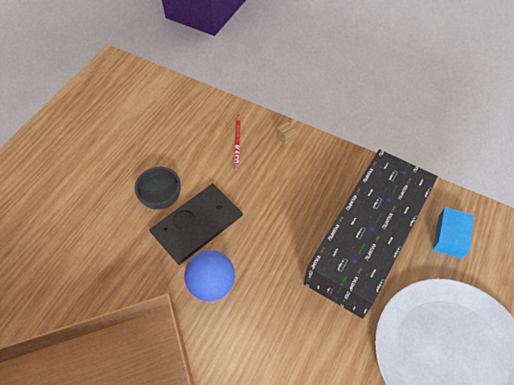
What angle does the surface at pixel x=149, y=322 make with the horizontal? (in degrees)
About 0 deg.
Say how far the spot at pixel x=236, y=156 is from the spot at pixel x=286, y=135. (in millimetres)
About 88 millimeters.
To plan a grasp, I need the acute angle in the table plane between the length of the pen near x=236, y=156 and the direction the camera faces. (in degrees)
About 2 deg.
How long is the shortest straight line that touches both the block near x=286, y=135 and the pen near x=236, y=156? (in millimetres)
About 61 millimeters.
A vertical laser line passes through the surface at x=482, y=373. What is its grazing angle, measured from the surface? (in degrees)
About 90 deg.
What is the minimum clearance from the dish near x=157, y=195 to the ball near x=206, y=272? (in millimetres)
About 107 millimeters.
